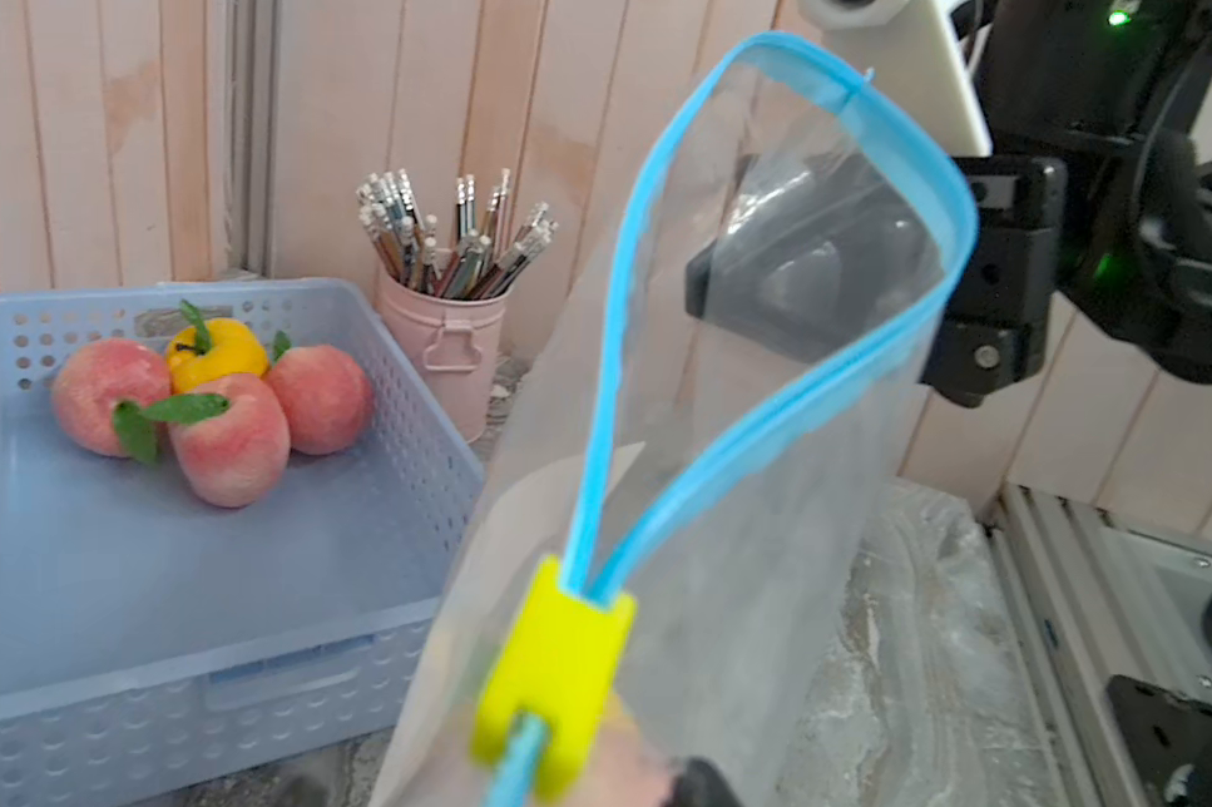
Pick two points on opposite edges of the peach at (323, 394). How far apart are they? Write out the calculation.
True size ≈ 6.8 cm
Opposite edges: (304, 346), (344, 447)
Size in pixels = √((344 − 304)² + (447 − 346)²) = 109 px
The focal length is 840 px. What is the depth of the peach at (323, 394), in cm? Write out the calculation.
Depth = focal length × true size / size in pixels = 840 × 6.8 / 109 = 52.4 cm
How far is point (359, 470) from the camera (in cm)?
57.2
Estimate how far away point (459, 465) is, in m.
0.482
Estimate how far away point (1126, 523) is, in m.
0.659
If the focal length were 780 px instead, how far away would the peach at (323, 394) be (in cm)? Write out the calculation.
Depth = focal length × true size / size in pixels = 780 × 6.8 / 109 = 48.7 cm
